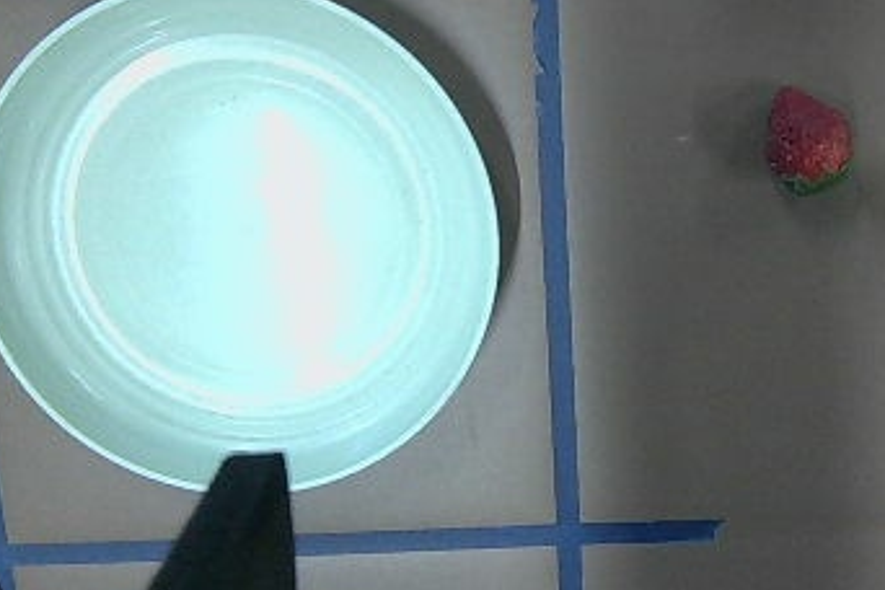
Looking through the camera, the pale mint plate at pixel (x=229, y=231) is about 18.2 inches away.
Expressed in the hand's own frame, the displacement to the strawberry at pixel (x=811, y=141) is 2.8 inches to the right, 0.0 inches up and 11.0 inches forward.
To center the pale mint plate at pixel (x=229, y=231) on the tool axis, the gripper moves 5.8 inches to the left and 1.5 inches down.
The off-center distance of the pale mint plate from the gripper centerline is 5.8 inches to the left.
